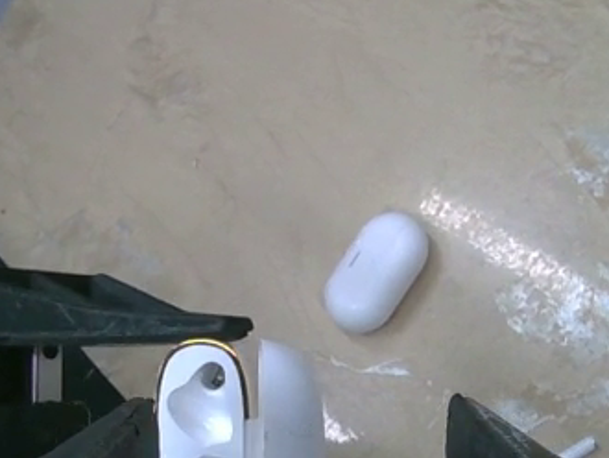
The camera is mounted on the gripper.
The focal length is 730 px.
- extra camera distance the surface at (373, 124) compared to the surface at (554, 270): 7.8 cm
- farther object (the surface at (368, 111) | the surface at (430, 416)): the surface at (368, 111)
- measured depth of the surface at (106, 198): 51.1 cm
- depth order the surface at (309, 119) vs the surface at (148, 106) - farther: the surface at (148, 106)
